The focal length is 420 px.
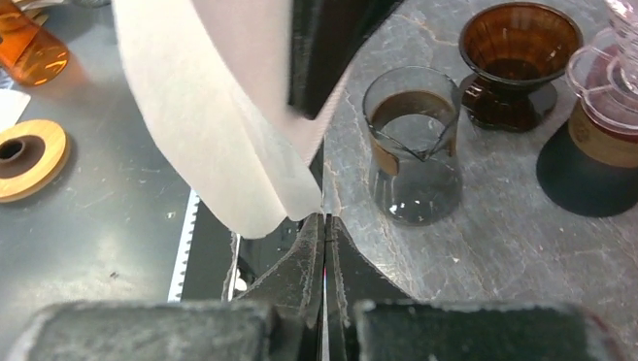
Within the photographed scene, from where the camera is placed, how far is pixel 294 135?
13.4 centimetres

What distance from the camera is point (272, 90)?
0.12 meters

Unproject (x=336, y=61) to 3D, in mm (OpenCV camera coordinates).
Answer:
(5, -36, 126)

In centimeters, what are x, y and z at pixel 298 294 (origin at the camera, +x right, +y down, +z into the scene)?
(-0.4, 2.2, 8.0)

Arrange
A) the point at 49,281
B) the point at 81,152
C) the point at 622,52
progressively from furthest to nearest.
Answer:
1. the point at 81,152
2. the point at 49,281
3. the point at 622,52

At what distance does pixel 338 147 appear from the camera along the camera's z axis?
0.46 m

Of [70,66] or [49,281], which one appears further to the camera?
[70,66]

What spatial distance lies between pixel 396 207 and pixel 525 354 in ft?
1.16

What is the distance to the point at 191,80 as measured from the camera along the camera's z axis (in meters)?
0.09

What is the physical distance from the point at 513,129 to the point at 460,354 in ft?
1.41

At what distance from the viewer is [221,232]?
0.43m

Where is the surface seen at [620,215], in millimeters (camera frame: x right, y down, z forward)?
(264, 31, 357)

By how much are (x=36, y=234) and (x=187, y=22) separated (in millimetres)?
509

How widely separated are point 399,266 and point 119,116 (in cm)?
41.0

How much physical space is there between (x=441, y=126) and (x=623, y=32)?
13.4 centimetres

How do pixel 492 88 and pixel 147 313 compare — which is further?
pixel 492 88

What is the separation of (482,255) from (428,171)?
10.5 cm

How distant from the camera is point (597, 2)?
0.48 meters

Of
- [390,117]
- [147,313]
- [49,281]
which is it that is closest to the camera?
[147,313]

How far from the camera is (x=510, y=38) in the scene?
41.4 cm

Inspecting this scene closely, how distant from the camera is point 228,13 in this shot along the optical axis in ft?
0.30

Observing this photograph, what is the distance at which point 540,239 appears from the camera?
36.2cm

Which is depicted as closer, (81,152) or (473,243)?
(473,243)
